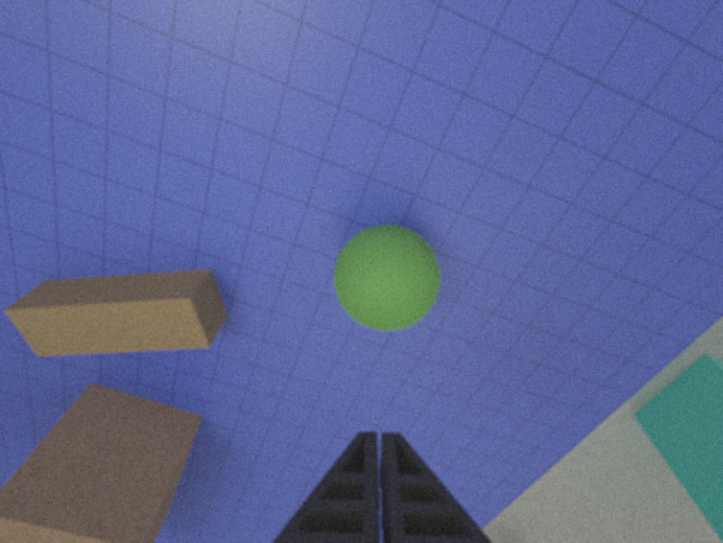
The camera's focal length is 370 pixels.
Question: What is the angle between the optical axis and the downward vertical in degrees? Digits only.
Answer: 31

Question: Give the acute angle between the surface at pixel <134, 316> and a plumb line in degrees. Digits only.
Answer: 90

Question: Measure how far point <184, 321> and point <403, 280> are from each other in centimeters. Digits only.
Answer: 13.0

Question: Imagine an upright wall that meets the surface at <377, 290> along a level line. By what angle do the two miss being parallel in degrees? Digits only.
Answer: 68

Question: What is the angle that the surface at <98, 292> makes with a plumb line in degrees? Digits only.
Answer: 0

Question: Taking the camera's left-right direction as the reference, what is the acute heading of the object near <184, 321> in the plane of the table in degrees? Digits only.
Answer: 5

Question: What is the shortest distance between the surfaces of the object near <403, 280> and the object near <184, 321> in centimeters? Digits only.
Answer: 8.0

